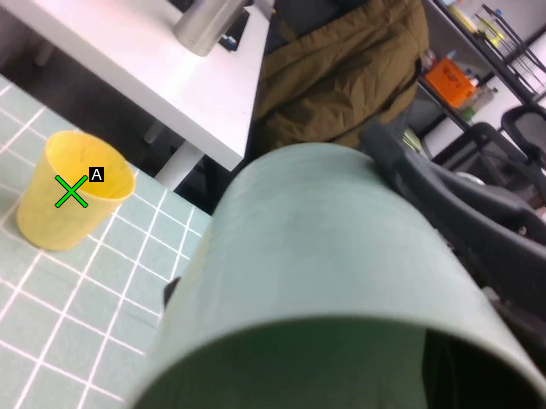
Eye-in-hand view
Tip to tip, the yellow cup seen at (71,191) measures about 10.2 cm.
